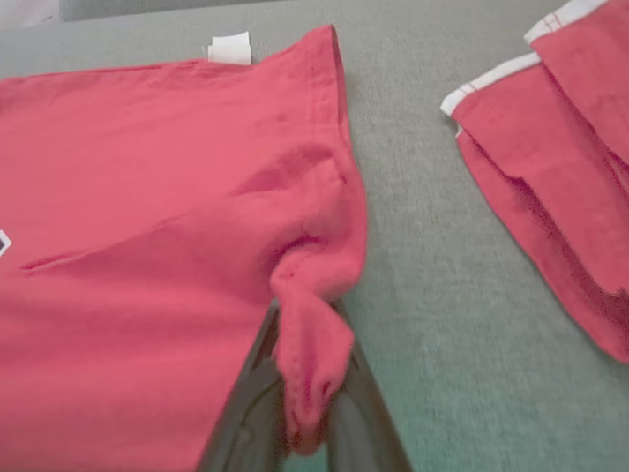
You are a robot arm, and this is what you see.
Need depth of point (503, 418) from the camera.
5.6 inches
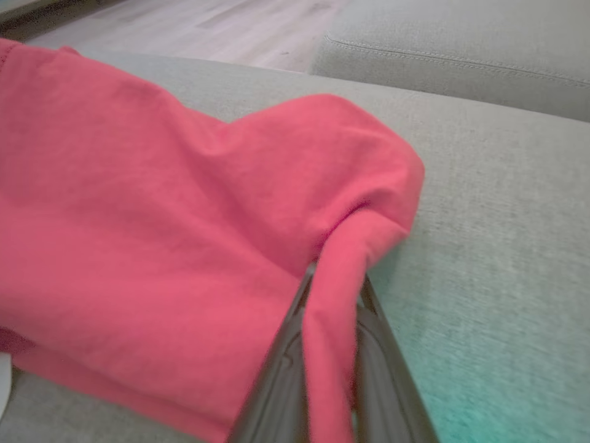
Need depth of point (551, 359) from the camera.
3.5 inches
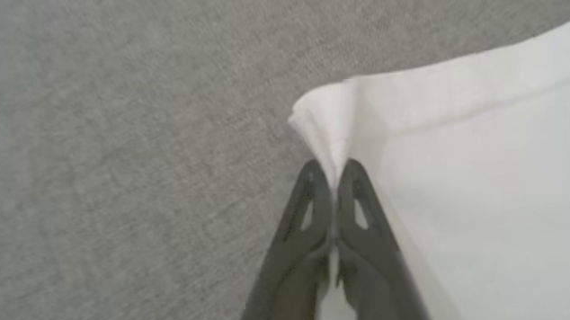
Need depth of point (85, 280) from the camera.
4.6 inches
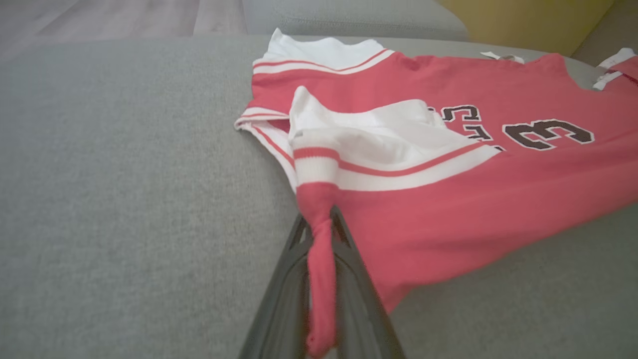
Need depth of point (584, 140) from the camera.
7.8 inches
